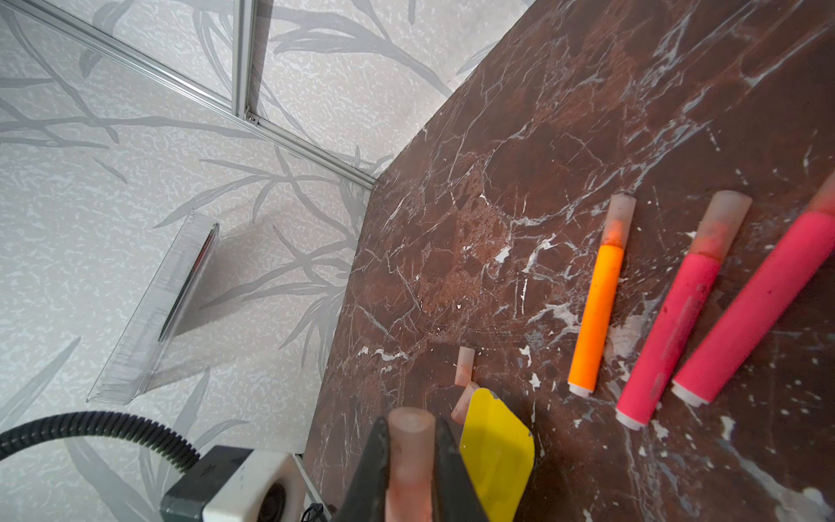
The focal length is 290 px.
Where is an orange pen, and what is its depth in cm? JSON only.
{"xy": [622, 205], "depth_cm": 20.8}
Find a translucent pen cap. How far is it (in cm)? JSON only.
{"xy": [729, 205], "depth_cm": 15.8}
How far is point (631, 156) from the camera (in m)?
0.226
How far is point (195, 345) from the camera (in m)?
0.658
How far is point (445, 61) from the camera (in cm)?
56.8
